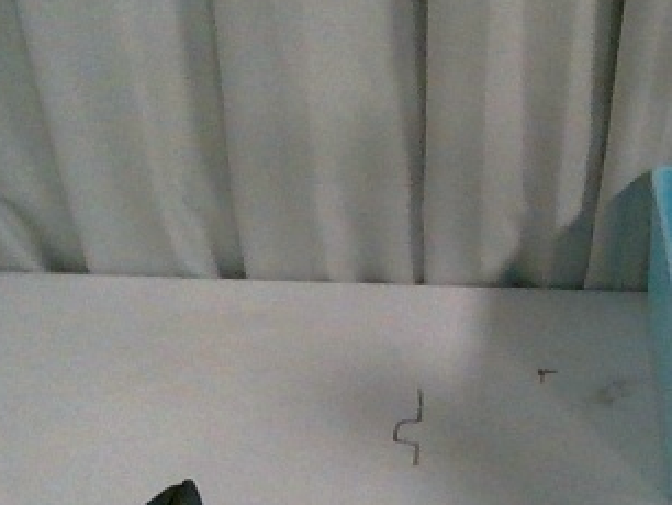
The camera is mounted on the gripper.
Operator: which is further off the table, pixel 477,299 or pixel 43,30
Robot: Pixel 43,30.
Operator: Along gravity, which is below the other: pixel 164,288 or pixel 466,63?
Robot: Pixel 164,288.
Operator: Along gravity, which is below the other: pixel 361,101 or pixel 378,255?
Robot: Pixel 378,255.
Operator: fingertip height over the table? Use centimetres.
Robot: About 27.0 cm.
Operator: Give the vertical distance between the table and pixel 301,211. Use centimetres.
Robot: About 6.4 cm.
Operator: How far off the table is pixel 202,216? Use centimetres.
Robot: About 5.4 cm.
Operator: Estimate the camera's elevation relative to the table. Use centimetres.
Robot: About 34.2 cm.
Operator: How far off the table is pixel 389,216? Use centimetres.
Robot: About 5.8 cm.
